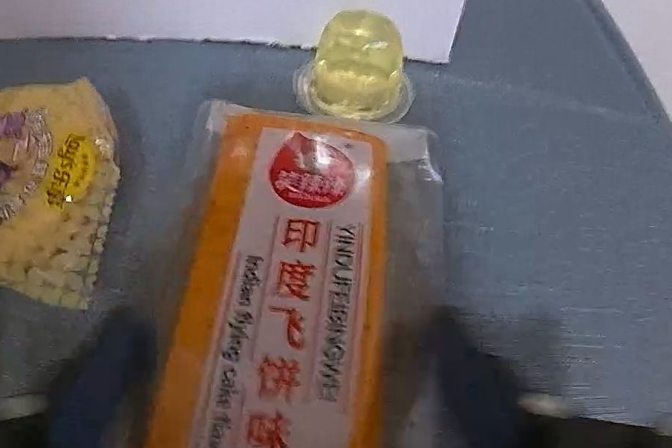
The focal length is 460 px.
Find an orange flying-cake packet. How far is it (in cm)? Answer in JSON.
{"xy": [264, 430], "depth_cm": 9.1}
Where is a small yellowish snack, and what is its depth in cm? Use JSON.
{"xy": [17, 202], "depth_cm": 12.5}
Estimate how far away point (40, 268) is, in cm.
11.7
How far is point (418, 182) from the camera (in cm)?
15.1
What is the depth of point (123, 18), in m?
0.19
